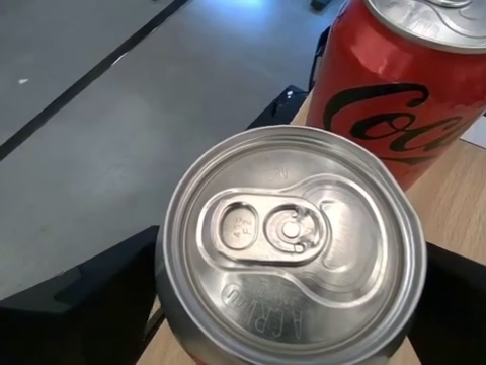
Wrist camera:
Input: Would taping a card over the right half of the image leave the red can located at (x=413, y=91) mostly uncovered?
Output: No
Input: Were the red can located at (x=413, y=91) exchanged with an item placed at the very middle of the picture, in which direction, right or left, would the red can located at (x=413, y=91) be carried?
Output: Left
